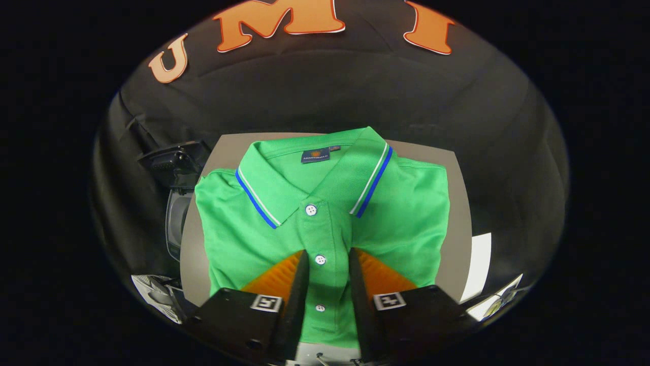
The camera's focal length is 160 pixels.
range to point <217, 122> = 607 millimeters.
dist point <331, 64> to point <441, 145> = 560 millimeters.
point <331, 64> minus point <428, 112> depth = -89 millimeters.
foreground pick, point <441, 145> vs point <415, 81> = Point <415, 81>.
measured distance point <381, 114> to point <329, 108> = 182 millimeters.
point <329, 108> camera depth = 517 millimeters.
